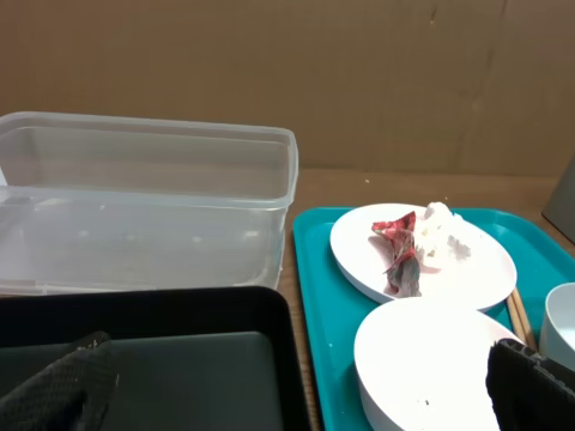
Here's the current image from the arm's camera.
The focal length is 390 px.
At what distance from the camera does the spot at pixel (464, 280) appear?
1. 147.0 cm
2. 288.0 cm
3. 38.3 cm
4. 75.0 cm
3
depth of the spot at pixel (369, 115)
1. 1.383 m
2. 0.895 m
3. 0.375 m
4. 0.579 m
4
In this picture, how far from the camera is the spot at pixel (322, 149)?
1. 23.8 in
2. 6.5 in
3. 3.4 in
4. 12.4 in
1
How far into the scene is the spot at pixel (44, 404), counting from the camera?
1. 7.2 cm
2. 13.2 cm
1
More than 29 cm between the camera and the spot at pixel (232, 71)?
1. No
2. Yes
2
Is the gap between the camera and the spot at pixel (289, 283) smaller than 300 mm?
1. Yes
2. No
2
